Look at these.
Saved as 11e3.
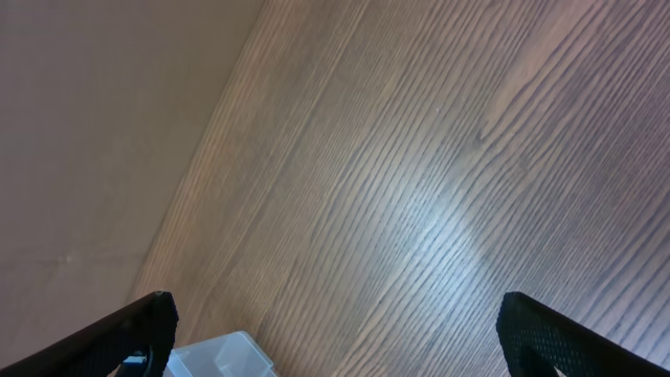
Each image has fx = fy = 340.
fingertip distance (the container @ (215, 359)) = 0.412 m
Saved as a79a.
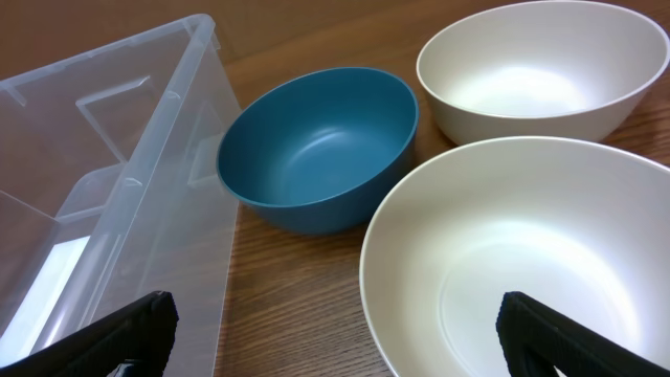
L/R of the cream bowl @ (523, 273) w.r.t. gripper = Right
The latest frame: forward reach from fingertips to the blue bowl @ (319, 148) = 0.258 m
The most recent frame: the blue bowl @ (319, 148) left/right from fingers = 0.014 m left
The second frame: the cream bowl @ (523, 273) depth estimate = 0.212 m
